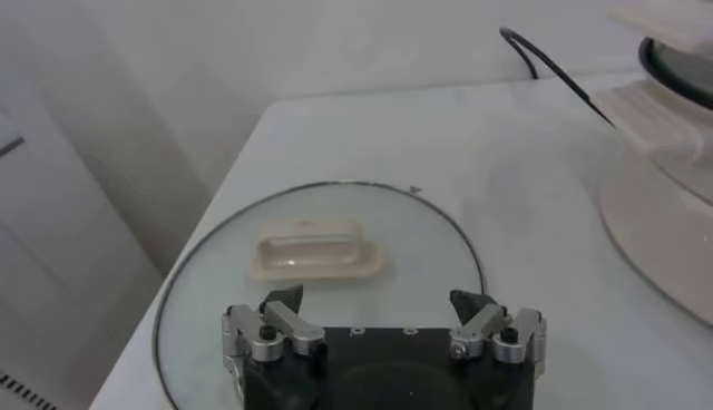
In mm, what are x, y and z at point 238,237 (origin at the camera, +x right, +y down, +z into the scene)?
(-124, 33, 382)

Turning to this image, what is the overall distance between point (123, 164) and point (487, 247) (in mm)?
732

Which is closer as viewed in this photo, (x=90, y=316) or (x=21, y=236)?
(x=21, y=236)

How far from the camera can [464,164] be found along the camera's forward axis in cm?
44.2

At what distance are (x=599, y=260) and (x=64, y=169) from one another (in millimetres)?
693

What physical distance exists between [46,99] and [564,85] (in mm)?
890

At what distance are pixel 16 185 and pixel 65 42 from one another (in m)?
0.27

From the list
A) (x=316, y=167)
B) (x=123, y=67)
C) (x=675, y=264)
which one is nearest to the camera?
(x=675, y=264)

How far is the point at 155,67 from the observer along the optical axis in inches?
24.08

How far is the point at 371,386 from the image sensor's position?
128 mm

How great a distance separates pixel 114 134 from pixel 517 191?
71.8cm

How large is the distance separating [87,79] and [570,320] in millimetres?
785

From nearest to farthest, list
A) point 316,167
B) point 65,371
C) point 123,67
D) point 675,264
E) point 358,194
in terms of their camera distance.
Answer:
point 675,264, point 358,194, point 316,167, point 65,371, point 123,67

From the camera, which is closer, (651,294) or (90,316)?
(651,294)

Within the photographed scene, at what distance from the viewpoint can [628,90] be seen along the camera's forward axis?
0.845 ft

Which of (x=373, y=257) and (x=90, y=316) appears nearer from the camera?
(x=373, y=257)

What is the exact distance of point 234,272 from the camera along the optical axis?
0.35m

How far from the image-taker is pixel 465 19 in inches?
21.57

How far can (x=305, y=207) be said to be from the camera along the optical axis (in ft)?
1.33

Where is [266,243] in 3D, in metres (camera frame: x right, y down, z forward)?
(-0.074, 0.030, 0.295)

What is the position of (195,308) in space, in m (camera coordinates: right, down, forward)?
(-0.143, 0.089, 0.320)

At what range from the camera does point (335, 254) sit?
0.30m

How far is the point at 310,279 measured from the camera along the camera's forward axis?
32.8 cm
